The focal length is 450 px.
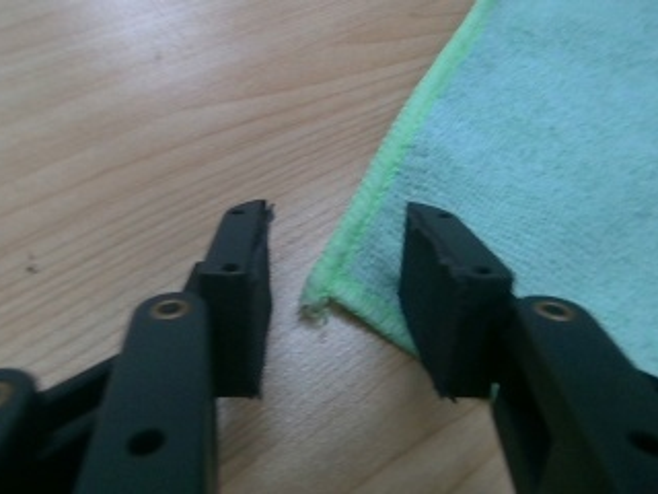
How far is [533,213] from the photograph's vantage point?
0.381 ft

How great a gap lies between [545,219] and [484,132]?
3.2 cm

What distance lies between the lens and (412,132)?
0.428 ft

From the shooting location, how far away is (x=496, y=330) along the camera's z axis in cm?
7.5

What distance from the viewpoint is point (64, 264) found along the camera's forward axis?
0.108m

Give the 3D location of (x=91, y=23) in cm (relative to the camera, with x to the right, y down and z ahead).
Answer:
(-8.3, -7.8, 15.0)

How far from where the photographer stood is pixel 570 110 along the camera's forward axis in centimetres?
14.1

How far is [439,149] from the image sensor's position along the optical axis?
12.5cm

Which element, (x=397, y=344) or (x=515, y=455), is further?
(x=397, y=344)

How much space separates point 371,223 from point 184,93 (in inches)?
2.97

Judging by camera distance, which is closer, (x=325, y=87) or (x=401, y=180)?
(x=401, y=180)

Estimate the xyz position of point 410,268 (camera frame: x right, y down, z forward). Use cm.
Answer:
(1.7, 0.4, 9.4)

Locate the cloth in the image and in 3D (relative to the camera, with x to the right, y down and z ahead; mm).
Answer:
(570, 155), at (69, -26, 130)

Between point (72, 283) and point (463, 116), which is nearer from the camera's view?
point (72, 283)

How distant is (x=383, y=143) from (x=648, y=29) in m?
0.117

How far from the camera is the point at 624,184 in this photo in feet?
0.409

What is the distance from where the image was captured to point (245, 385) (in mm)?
77

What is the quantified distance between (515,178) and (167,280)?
0.095 meters
